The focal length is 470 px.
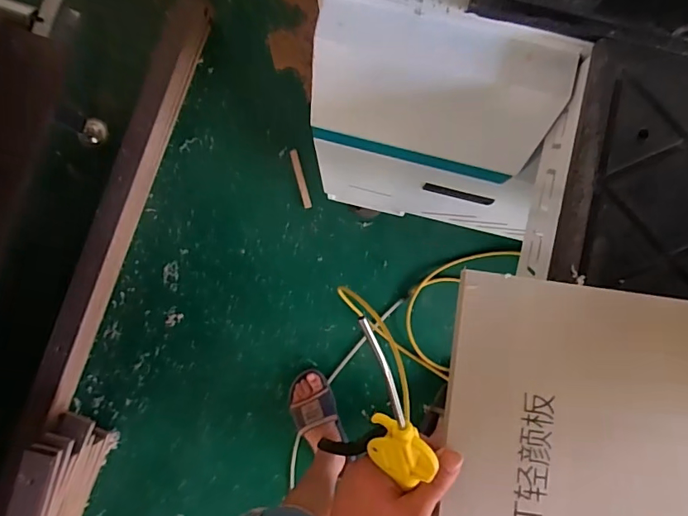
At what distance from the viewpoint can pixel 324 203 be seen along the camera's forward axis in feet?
4.264

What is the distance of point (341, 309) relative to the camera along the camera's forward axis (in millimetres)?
1288

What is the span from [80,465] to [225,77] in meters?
1.074

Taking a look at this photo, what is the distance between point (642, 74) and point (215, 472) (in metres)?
1.272

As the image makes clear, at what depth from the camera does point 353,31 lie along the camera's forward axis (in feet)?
1.613

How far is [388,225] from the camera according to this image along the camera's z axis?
4.215ft

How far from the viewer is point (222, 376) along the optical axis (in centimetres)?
127.3

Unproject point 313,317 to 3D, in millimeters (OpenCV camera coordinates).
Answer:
(-83, 164, 1288)

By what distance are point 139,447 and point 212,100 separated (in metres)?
0.973

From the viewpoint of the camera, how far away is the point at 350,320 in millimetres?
1284

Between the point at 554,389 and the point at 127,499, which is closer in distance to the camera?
the point at 554,389

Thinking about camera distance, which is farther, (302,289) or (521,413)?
(302,289)

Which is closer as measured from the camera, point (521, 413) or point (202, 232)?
point (521, 413)

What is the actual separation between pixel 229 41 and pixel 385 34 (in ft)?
3.272

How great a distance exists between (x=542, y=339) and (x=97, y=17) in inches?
57.54

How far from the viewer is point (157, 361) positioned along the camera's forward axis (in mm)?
1284

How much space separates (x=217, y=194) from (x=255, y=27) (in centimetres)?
48.2

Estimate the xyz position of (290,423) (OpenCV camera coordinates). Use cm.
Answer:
(-14.2, 44.1, 125.2)

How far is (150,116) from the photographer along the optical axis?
1240mm

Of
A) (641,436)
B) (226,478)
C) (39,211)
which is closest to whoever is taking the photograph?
(641,436)

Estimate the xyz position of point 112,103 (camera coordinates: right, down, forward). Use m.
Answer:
(-0.672, -0.448, 1.370)

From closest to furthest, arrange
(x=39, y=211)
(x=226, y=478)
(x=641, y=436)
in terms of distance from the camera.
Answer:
(x=641, y=436), (x=226, y=478), (x=39, y=211)

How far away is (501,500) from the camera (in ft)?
1.276
